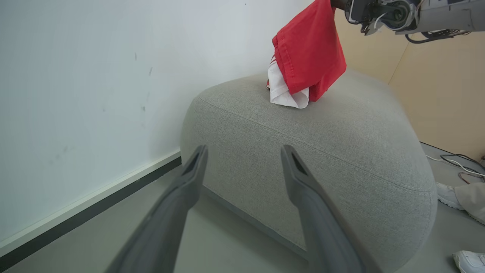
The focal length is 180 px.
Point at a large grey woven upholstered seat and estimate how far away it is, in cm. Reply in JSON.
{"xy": [322, 144], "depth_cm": 32.9}
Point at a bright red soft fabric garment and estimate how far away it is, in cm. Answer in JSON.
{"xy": [310, 49], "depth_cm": 33.9}
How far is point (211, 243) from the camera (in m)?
0.47
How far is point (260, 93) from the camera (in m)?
0.44
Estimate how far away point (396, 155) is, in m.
0.31
